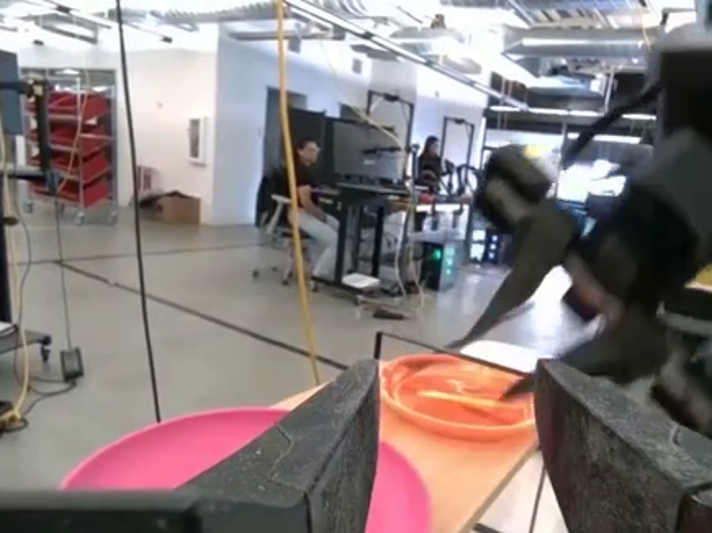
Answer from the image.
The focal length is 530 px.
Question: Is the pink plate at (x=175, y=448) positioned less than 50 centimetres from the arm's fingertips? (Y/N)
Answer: Y.

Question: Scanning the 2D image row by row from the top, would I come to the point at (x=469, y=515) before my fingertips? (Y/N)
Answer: N.

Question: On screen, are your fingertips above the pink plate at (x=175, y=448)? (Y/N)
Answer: Y.

